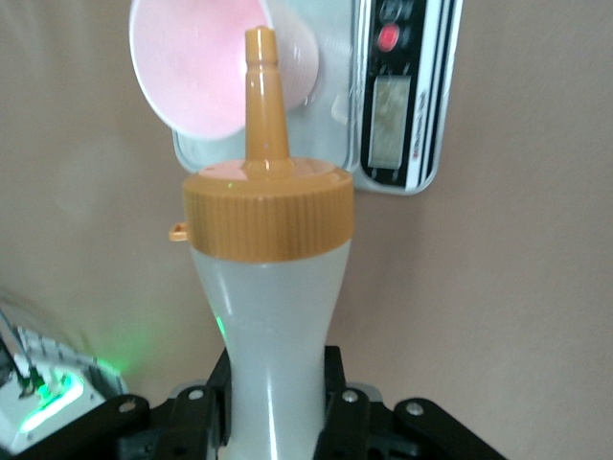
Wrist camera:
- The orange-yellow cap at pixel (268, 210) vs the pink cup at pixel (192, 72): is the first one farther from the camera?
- no
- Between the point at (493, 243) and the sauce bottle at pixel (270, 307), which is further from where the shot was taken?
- The point at (493, 243) sits farther back.
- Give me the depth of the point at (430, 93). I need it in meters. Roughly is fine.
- Approximately 0.22 meters.
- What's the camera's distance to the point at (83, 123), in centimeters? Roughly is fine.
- About 37 centimeters from the camera.
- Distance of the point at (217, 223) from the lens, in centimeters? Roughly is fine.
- Approximately 8 centimeters.
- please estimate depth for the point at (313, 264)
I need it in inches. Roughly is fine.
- That's 3 inches.
